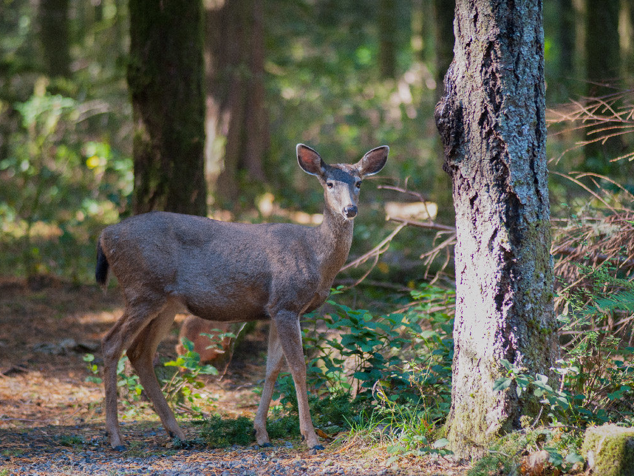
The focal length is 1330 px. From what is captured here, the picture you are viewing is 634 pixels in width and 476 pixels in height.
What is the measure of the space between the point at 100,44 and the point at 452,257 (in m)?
20.6

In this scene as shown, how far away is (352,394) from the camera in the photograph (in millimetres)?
11834

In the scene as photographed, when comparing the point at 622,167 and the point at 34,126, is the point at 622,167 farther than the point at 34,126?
No

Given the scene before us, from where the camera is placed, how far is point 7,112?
33.4 meters

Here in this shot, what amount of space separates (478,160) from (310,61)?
3510 centimetres

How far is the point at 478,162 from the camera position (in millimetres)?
8803

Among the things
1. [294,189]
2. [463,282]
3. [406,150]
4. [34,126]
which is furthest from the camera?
[406,150]

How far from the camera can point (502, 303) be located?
28.2 feet

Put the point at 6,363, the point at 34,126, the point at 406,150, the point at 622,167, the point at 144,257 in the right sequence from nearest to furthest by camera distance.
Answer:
the point at 144,257 < the point at 6,363 < the point at 622,167 < the point at 34,126 < the point at 406,150

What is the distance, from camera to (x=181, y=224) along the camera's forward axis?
37.8ft

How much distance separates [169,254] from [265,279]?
0.86 m

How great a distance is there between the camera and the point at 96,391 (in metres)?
13.9

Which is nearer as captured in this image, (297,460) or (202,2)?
(297,460)

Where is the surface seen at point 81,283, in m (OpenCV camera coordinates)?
(-3.68, 0.71, 20.77)

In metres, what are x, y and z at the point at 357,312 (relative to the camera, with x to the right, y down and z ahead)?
(0.34, 0.63, 11.19)

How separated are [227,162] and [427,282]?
1056cm

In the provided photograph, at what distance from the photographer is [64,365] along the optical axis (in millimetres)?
15152

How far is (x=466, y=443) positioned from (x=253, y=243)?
339 cm

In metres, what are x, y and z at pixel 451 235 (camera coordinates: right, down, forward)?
(1.77, -0.04, 17.48)

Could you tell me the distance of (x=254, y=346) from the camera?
16555 millimetres

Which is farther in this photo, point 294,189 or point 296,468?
point 294,189

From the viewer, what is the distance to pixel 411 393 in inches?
417

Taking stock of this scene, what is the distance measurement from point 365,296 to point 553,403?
1083 cm
